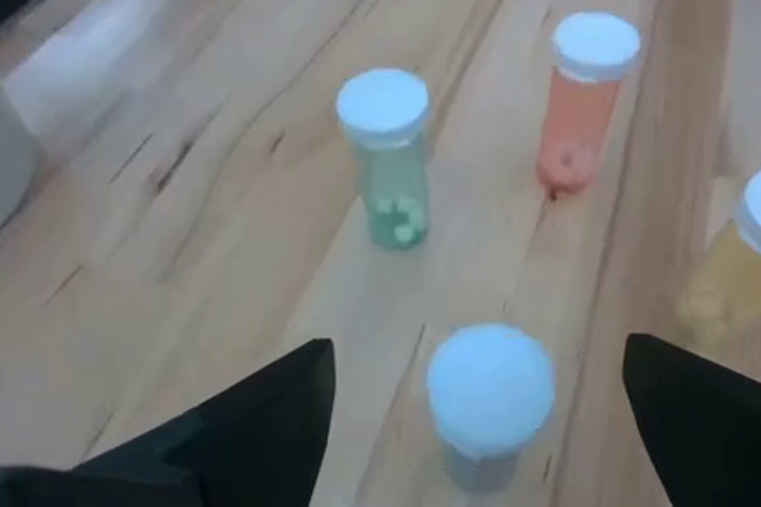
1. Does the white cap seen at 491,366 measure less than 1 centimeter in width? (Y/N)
N
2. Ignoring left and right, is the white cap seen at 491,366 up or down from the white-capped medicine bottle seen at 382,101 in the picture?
down
